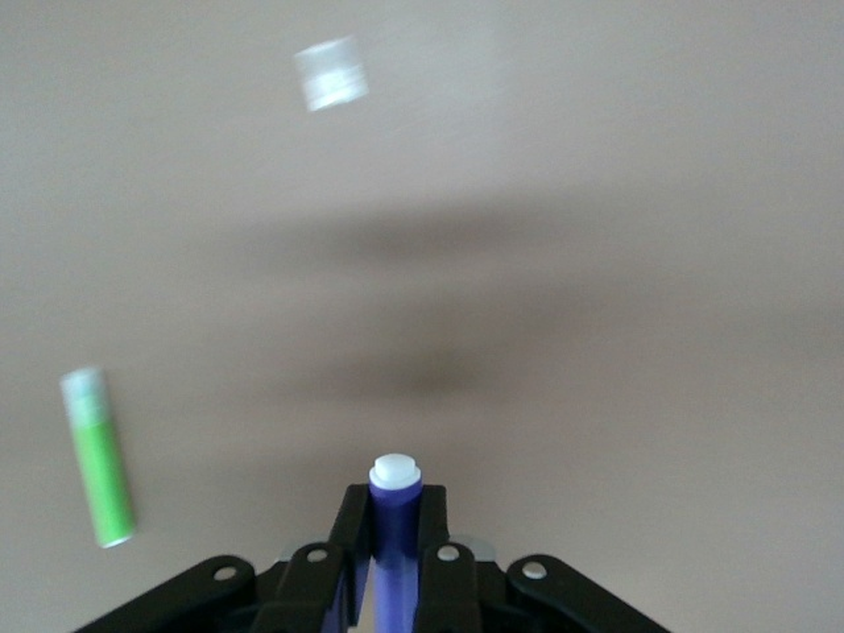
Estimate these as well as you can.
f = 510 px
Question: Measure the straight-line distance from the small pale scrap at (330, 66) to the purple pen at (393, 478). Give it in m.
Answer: 0.220 meters

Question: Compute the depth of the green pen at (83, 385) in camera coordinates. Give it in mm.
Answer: 326 millimeters

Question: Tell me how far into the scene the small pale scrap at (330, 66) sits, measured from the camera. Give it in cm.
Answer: 26.6 centimeters

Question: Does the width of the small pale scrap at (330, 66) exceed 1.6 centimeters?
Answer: Yes

